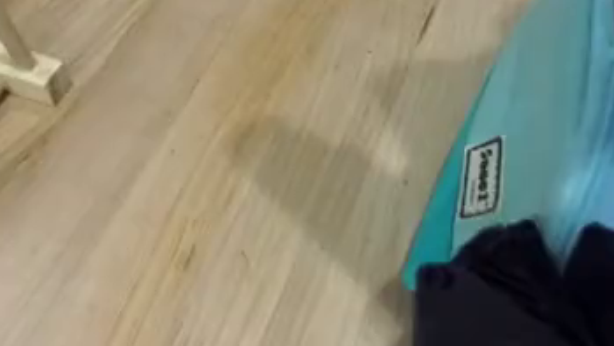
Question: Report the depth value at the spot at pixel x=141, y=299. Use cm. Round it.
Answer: 26

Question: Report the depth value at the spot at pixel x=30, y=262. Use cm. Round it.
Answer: 27

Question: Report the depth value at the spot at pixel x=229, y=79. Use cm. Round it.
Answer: 32

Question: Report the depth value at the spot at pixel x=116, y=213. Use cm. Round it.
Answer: 28

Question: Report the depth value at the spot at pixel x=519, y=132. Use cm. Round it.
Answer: 23

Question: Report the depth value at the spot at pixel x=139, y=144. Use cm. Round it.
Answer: 30

